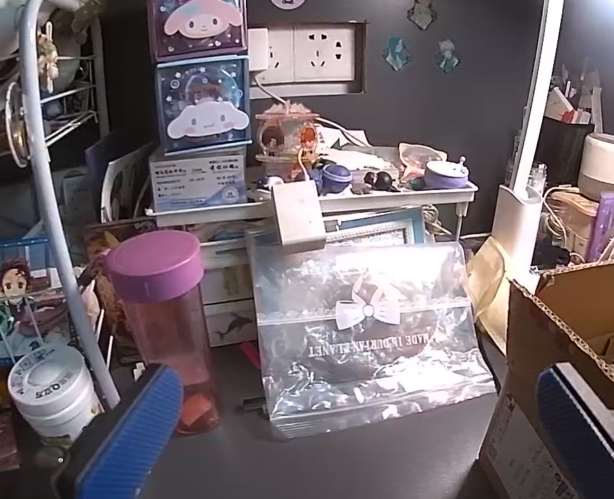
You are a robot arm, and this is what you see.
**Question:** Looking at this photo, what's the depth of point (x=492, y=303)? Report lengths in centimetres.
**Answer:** Roughly 42.9 centimetres.

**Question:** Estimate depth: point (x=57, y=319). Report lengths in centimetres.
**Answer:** Roughly 32.7 centimetres.

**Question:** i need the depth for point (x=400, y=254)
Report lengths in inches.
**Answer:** Roughly 16.5 inches.

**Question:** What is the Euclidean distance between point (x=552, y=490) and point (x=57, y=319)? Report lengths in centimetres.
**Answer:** Roughly 39.8 centimetres.

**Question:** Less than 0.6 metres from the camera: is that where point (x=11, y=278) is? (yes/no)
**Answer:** Yes.

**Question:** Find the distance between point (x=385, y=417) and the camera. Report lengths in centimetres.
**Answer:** Roughly 35.4 centimetres.

